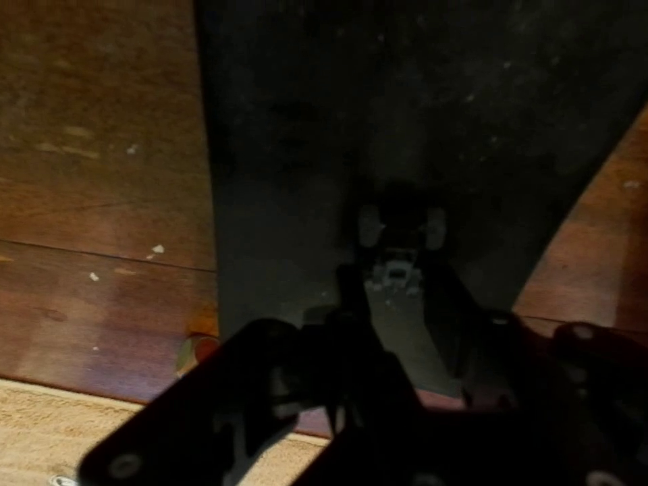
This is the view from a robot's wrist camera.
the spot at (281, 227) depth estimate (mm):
171
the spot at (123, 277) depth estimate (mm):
208
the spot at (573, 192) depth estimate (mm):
155
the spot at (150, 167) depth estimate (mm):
158
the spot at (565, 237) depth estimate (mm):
178
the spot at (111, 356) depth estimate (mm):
270
